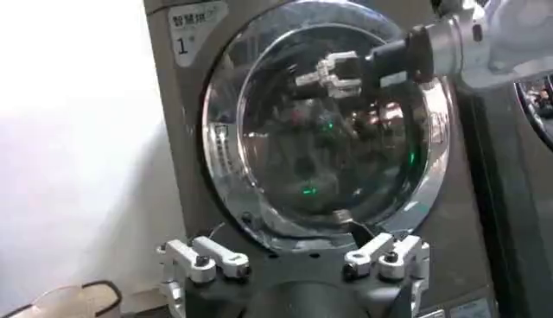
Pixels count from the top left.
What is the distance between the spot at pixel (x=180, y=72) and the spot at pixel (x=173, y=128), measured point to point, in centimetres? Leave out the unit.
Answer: 13.0
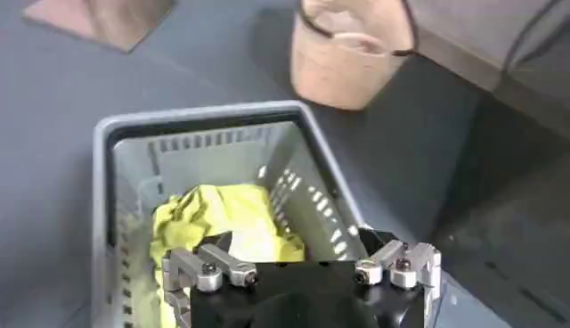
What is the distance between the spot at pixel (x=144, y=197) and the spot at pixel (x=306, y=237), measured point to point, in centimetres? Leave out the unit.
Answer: 28.0
